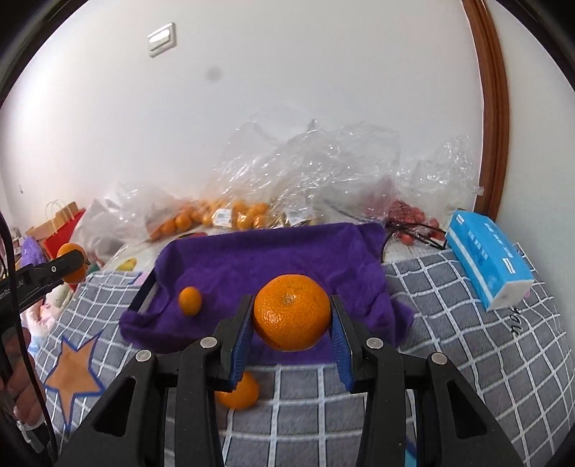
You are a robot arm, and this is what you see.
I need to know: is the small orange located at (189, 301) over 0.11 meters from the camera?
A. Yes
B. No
A
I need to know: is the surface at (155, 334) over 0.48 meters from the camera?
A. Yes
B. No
B
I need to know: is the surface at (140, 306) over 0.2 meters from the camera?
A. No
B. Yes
B
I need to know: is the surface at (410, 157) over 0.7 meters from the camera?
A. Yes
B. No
B
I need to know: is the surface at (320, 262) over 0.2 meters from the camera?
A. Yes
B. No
A
